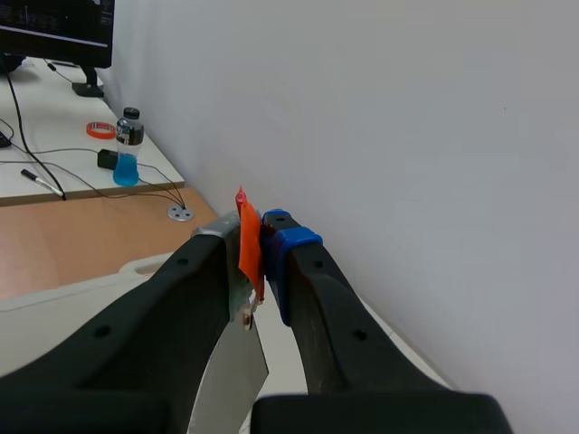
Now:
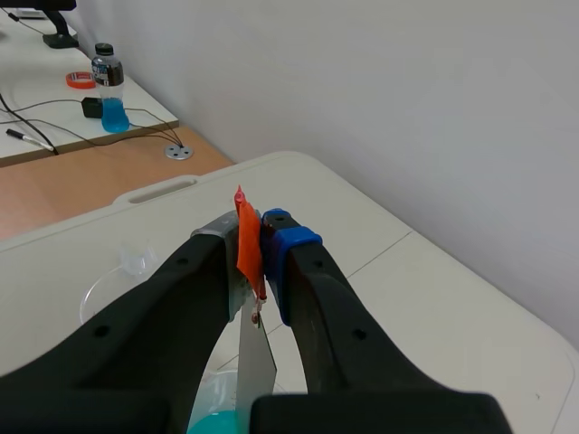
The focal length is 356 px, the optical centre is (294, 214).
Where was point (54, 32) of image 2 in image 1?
[84, 81]
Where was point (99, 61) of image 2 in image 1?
[125, 122]
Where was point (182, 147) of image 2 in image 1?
[184, 209]
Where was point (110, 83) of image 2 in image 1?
[130, 143]
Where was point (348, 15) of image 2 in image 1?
[357, 129]
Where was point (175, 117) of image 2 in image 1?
[181, 178]
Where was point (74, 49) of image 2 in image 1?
[99, 99]
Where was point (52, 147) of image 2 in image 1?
[61, 193]
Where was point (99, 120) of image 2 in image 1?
[111, 172]
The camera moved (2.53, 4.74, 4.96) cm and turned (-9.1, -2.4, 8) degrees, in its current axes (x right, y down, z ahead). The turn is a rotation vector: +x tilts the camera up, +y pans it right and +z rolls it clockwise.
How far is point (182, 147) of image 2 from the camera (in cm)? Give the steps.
In image 1: (184, 209)
Lens distortion: small
Without the rotation = (184, 209) rotated by (9.1, 2.4, -8) degrees = (195, 167)
Shift in y = 167 - 147 = 20 px
Pixels from centre = 167 - 214 = -47 px
Depth = (focal length * move down - pixels from centre * move ahead) / shift = (356 * 4.74 - (-47) * 4.96) / 20 = (1687.44 - (-233.12)) / 20 = 1920.56 / 20 = 96.0 cm
